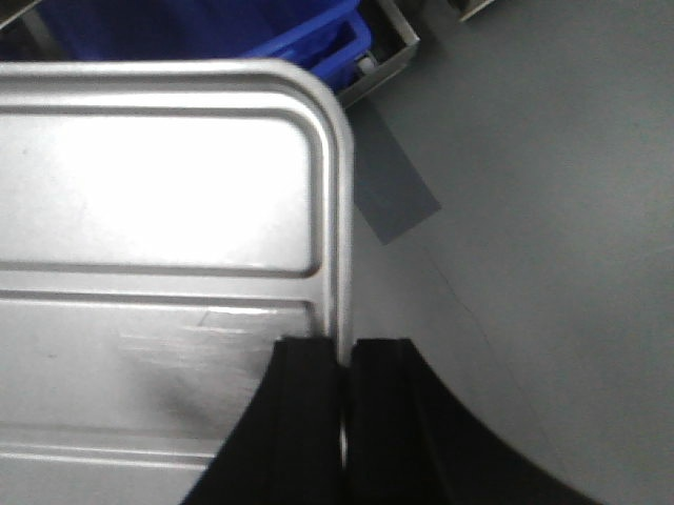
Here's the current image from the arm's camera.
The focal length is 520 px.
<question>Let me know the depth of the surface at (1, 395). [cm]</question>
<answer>13.7 centimetres.</answer>
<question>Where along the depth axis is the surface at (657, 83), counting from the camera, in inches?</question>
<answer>39.2 inches.</answer>
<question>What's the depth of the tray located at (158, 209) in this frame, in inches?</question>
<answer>4.6 inches.</answer>
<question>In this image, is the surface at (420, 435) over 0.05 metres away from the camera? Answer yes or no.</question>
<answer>Yes.</answer>
